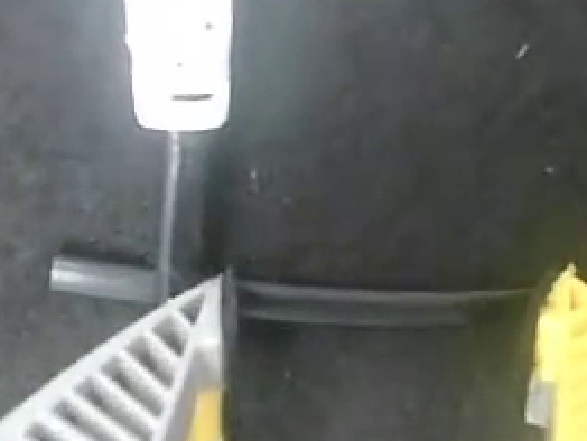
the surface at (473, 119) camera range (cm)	11.6
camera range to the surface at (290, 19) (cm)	11.2
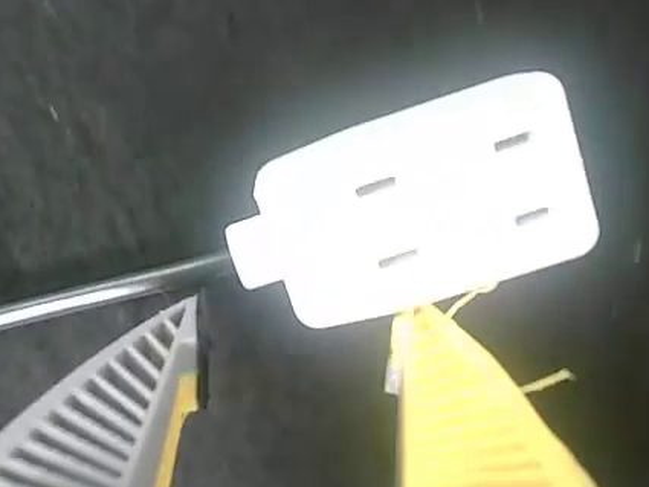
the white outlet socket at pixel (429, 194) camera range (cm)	11.2
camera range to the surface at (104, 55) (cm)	12.4
